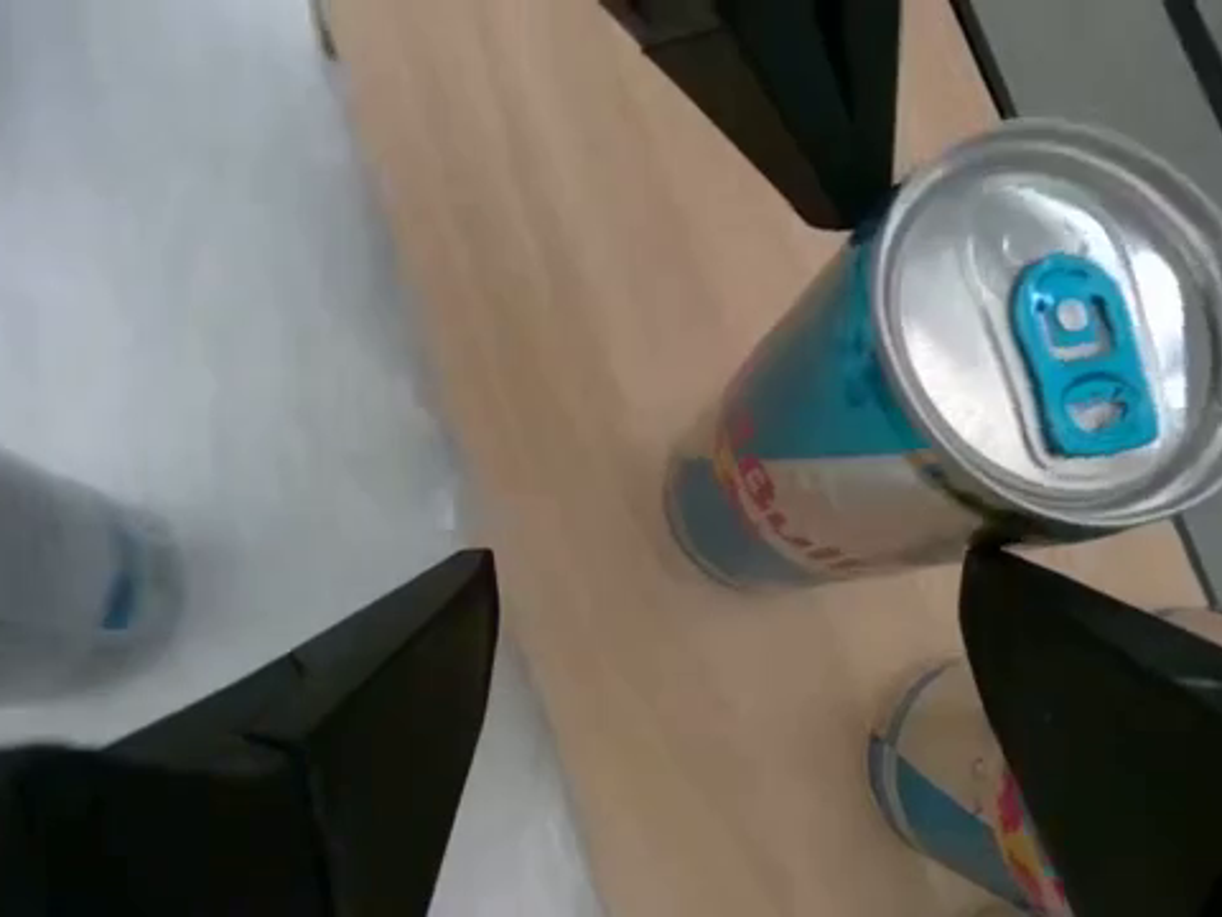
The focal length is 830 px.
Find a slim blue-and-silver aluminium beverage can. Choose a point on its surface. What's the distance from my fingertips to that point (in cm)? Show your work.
Where the fingertips would meet: at (731, 598), depth ≈ 10.9 cm
Slim blue-and-silver aluminium beverage can: at (999, 385), depth ≈ 10.1 cm
Ahead = object depth - fingertip depth = 10.1 - 10.9 = -0.8 cm
Right of the fingertips ≈ 3.2 cm
Down from the fingertips ≈ -2.7 cm
Distance = √(ahead² + right² + down²) = √((-0.8)² + 3.2² + (-2.7)²) = 4.3 cm
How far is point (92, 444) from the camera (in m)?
0.244
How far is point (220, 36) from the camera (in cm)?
27.5
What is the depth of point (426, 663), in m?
0.079
